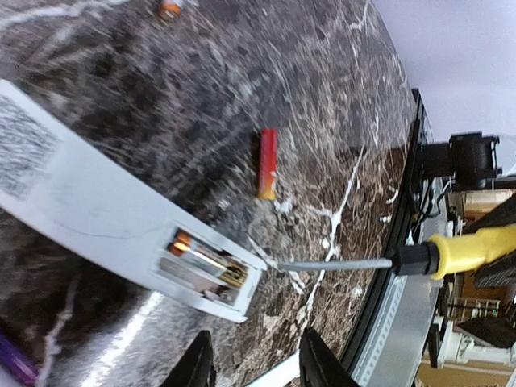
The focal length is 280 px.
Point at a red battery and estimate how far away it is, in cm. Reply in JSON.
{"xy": [269, 135], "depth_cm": 16.5}
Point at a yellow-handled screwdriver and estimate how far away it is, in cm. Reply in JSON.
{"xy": [441, 255], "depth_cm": 9.0}
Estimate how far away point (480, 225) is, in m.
0.094
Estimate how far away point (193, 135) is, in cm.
13.8
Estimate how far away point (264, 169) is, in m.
0.162
